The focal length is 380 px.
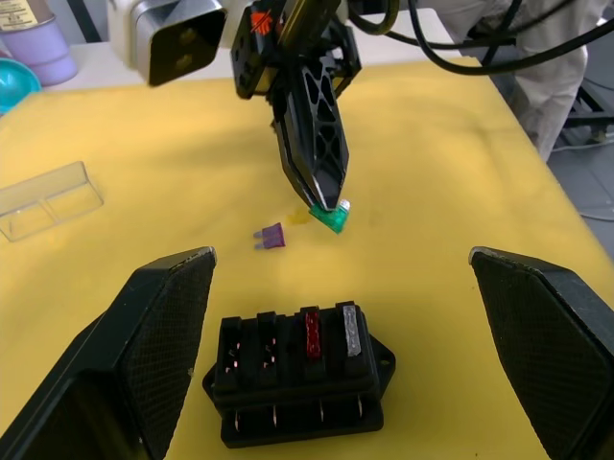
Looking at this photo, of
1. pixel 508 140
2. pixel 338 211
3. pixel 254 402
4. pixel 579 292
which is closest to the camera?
pixel 579 292

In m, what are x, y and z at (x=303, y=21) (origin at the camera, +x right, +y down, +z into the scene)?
(-0.002, -0.088, 0.160)

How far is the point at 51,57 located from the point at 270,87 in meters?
0.509

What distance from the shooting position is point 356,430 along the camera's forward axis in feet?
0.478

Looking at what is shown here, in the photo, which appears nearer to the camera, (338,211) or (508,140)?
(338,211)

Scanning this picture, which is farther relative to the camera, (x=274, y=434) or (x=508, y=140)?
(x=508, y=140)

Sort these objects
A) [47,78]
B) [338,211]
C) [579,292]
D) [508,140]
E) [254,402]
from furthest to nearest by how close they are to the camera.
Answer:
[47,78] → [508,140] → [338,211] → [254,402] → [579,292]

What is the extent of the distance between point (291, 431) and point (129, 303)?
0.348 feet

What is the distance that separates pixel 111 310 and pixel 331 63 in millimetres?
171

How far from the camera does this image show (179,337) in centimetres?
7.8

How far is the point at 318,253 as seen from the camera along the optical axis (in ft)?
0.712

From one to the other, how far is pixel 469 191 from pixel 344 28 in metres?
0.122

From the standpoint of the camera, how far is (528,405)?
7.8cm

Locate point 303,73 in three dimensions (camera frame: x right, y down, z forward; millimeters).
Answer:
(-2, -76, 184)

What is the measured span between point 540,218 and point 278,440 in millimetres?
183

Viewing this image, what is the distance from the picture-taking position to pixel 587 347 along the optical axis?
0.198ft

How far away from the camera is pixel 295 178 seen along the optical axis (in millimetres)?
196

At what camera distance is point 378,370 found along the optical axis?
0.517 feet

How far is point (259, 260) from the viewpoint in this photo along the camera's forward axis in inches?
8.81

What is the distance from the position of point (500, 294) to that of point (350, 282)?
0.370ft

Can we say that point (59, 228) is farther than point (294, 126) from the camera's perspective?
Yes

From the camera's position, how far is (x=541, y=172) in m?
0.245

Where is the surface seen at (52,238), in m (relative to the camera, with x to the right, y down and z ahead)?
(-0.184, 0.007, 0.271)
